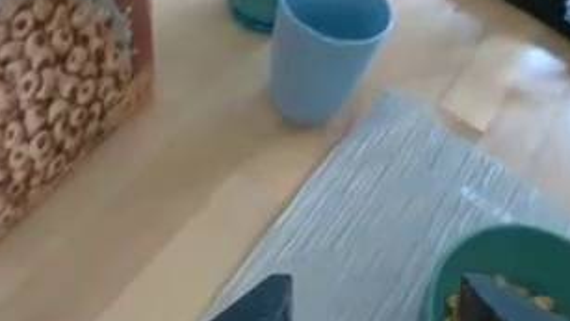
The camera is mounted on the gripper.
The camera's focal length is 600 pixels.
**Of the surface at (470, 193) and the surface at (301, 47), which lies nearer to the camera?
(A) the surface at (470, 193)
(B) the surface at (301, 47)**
B

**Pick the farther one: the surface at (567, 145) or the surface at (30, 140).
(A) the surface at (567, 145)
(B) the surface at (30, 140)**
A

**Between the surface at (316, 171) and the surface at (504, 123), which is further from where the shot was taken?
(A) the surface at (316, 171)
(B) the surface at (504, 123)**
B

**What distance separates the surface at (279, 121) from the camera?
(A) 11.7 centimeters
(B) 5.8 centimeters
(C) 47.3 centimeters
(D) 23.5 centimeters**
C

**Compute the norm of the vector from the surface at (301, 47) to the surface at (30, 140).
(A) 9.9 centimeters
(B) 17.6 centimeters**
B

